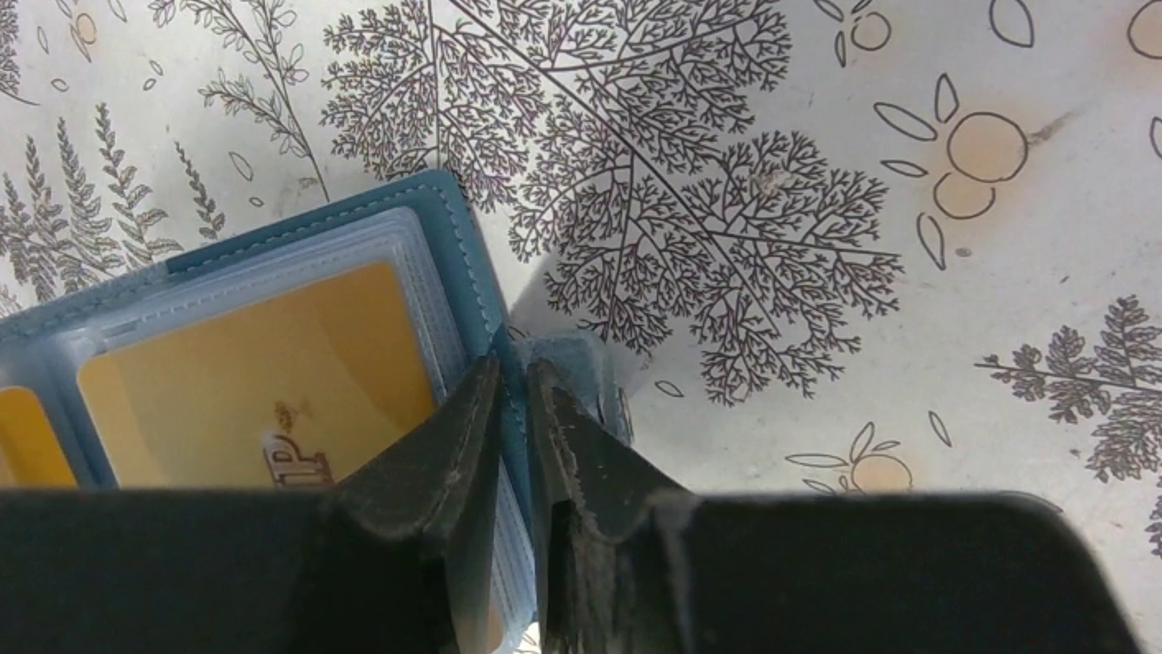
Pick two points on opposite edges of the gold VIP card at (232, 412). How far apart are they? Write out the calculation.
True size: about 6.2 cm
Edges: (108, 455), (418, 350)
Size in pixels = sqrt((418 - 108)^2 + (455 - 350)^2) = 327 px
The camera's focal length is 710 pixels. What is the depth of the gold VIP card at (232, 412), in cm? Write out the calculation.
Depth = focal length * true size / size in pixels = 710 * 6.2 / 327 = 13.5 cm
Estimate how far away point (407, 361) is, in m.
0.146
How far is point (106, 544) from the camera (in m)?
0.032
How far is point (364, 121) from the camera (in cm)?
15.4
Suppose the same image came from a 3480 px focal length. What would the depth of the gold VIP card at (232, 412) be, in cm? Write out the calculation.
Depth = focal length * true size / size in pixels = 3480 * 6.2 / 327 = 66.0 cm
